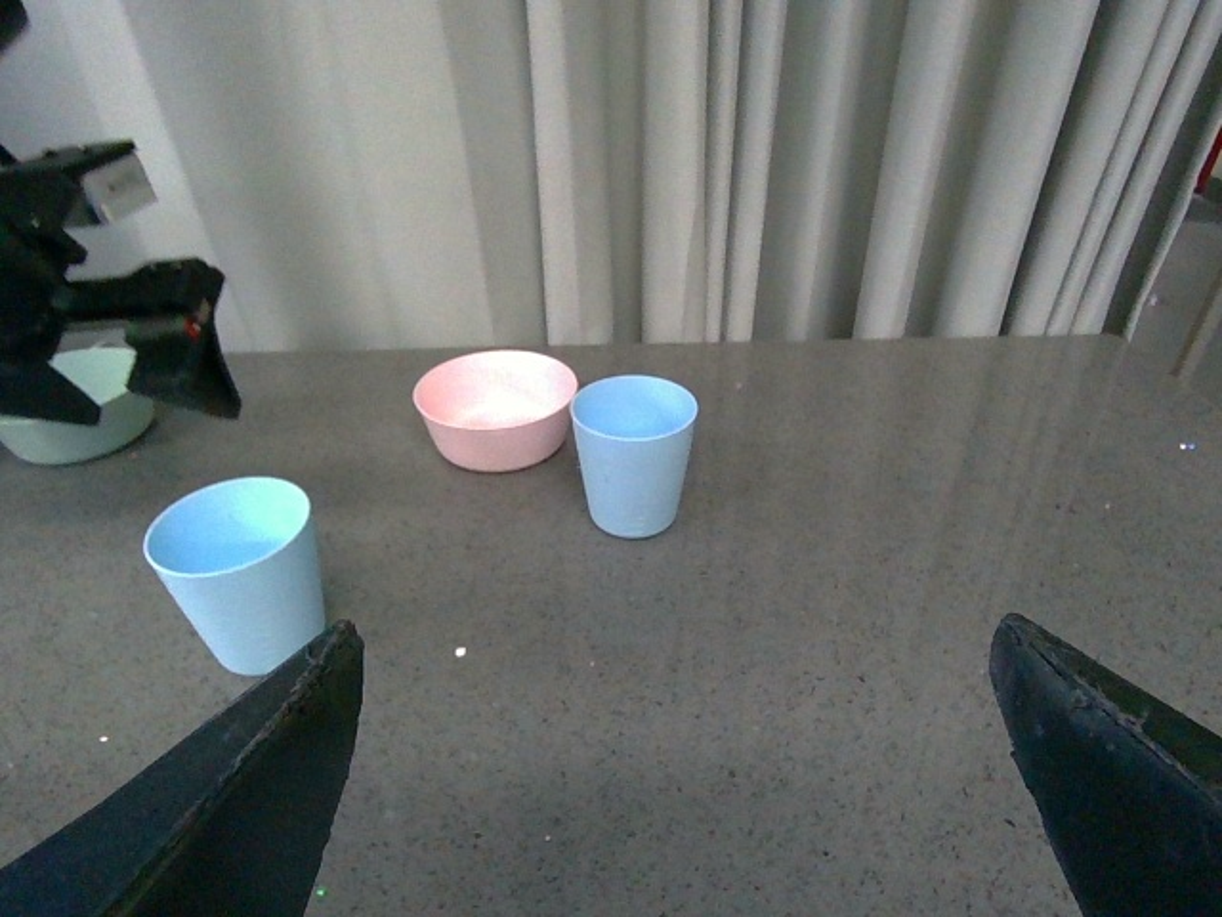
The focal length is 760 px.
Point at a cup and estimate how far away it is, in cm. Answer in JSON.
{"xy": [231, 549], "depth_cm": 40.2}
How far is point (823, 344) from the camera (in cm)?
72.8
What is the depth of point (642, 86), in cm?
61.4
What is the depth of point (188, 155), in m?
0.62
